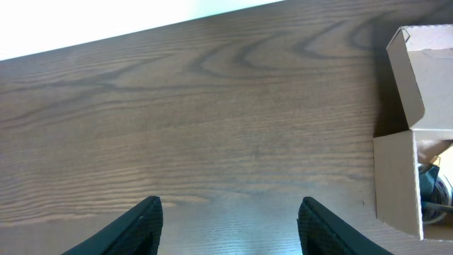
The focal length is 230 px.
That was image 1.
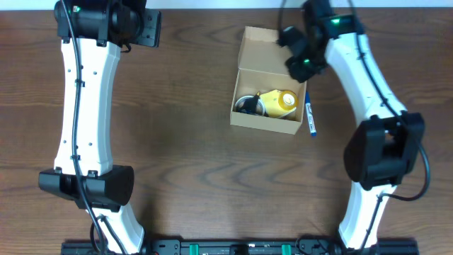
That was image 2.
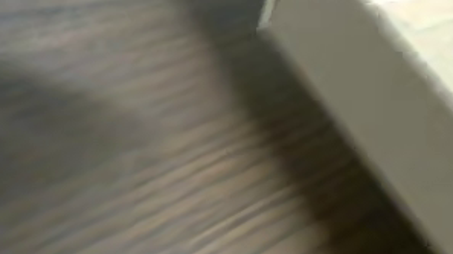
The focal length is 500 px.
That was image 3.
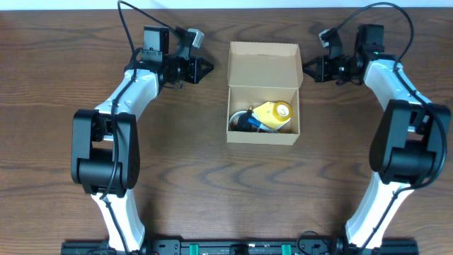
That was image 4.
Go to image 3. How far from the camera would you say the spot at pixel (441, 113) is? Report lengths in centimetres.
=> roughly 11.6cm
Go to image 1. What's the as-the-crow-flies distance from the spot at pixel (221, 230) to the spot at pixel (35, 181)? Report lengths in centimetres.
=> roughly 38.4cm
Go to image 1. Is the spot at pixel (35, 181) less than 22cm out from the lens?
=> no
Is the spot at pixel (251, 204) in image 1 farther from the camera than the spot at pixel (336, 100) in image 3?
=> yes
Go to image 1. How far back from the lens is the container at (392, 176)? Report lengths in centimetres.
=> roughly 32.8cm
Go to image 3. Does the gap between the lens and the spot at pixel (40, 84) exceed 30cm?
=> no
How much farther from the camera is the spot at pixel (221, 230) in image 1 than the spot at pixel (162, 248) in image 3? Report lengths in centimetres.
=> 20.9cm
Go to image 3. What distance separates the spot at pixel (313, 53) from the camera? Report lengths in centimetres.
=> roughly 14.8cm
